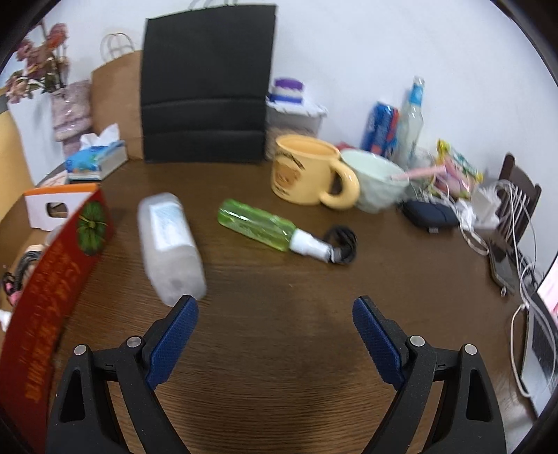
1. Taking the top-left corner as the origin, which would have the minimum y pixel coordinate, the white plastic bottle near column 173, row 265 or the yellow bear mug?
The yellow bear mug.
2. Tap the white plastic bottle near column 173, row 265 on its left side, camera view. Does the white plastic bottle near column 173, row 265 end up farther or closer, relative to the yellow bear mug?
Closer.
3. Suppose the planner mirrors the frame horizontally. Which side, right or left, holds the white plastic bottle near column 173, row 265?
Right.
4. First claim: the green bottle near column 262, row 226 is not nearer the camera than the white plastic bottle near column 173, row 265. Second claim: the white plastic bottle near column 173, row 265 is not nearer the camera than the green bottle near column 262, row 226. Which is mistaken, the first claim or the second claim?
The second claim.
